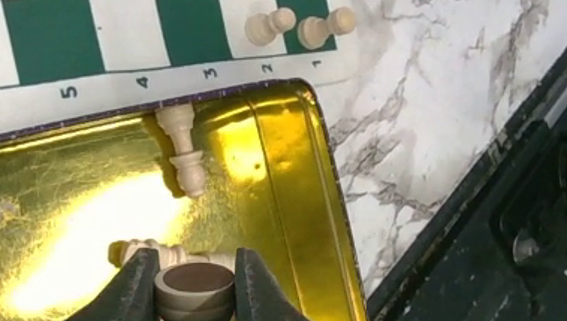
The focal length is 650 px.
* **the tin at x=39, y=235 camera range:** 260 millimetres
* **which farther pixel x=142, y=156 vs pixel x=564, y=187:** pixel x=564, y=187
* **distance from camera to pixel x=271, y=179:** 332 millimetres
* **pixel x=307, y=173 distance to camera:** 311 millimetres
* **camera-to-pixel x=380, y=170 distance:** 395 millimetres
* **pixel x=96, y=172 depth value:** 278 millimetres
